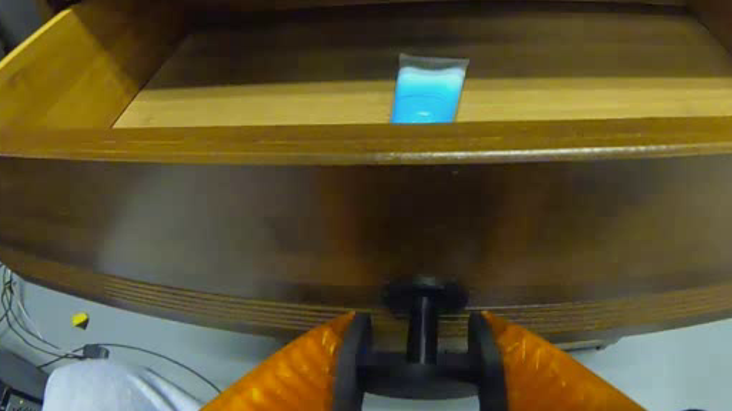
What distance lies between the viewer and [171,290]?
0.535 ft

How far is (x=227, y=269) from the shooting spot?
145 millimetres

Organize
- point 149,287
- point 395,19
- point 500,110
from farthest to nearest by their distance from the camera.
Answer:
point 395,19
point 500,110
point 149,287

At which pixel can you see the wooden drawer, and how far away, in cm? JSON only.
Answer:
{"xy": [441, 186], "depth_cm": 10.3}

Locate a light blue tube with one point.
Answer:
(430, 87)

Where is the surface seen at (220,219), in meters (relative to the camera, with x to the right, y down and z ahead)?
(-0.040, 0.005, 0.125)

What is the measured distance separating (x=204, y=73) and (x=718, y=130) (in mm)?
329

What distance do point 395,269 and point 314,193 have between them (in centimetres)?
3.7

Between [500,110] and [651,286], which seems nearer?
[651,286]

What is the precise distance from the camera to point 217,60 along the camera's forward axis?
0.336m

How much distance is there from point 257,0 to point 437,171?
1.153 ft

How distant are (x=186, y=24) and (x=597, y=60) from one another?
350 mm

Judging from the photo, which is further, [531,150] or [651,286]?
[651,286]

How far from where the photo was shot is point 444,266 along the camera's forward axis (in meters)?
0.127

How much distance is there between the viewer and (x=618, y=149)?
8.9 cm

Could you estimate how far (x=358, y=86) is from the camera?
284 mm

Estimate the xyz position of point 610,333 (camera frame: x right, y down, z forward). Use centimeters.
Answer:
(7.8, 5.2, 13.5)

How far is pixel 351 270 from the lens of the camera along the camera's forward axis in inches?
5.29

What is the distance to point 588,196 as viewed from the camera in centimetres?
10.0
